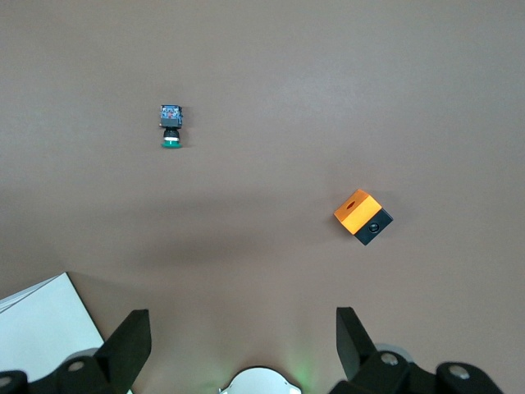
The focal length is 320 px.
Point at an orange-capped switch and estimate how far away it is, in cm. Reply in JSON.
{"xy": [362, 213], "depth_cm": 57.2}
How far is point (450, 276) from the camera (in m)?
0.67
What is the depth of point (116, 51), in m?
0.60
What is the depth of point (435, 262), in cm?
66.7
